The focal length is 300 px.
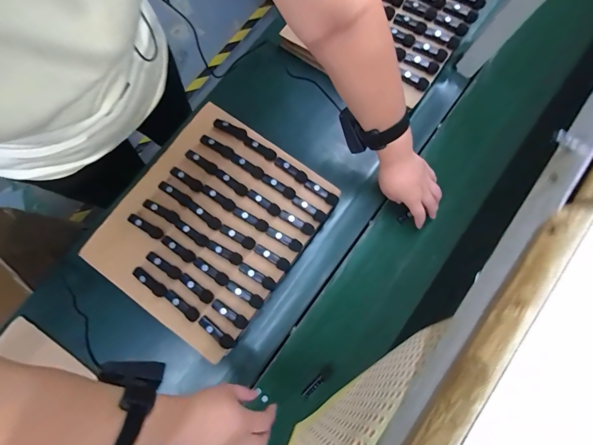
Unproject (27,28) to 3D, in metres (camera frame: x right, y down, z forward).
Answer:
(-0.197, -0.142, 0.217)

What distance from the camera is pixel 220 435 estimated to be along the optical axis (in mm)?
358

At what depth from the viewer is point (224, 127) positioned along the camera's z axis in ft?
1.750

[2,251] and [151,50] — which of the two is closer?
[151,50]

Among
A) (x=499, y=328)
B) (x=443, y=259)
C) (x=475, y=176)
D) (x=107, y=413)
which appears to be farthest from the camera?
(x=475, y=176)

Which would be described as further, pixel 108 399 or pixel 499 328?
pixel 108 399

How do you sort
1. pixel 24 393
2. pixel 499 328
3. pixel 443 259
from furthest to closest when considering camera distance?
pixel 443 259 → pixel 24 393 → pixel 499 328

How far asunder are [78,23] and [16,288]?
2.994 ft

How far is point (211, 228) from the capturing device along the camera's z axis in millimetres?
499

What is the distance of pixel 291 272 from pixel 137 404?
0.315m

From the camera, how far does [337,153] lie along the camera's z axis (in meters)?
0.600

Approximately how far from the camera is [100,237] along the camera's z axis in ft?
1.609

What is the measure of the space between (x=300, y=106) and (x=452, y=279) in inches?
17.56

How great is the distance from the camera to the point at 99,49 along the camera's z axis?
10.31 inches

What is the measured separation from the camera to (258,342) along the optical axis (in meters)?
0.534

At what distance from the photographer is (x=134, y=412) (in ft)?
1.000

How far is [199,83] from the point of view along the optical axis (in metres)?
1.369

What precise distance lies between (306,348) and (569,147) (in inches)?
19.73

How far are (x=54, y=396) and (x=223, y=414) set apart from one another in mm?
174

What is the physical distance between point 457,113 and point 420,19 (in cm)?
22.7

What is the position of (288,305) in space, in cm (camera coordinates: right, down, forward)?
(-1.5, 15.4, 55.3)

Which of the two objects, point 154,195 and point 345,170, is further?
point 345,170

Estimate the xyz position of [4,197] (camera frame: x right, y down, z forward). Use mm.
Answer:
(-1198, -104, 1217)
